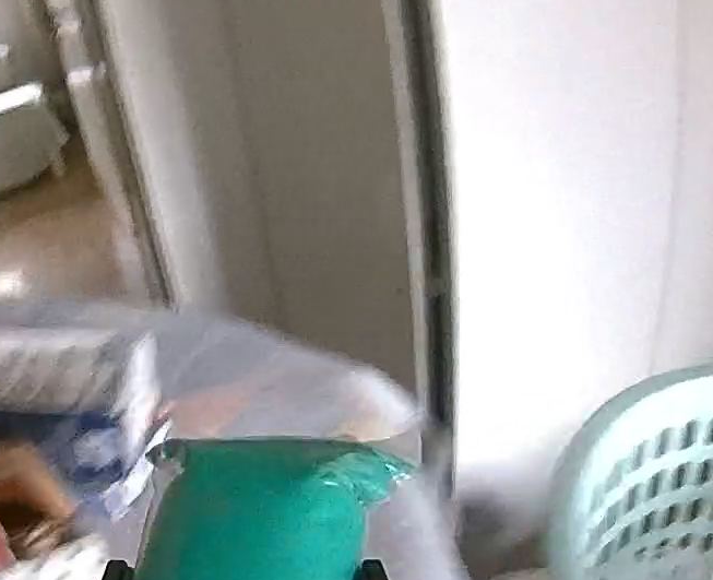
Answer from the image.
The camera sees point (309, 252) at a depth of 104.5 centimeters.
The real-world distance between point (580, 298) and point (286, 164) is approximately 48.9 centimeters.
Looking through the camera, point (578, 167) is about 68.3 centimeters away.
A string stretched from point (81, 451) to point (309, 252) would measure 80.1 centimeters.
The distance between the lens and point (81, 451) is 25.4 centimeters.
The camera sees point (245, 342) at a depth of 38.6 centimeters.
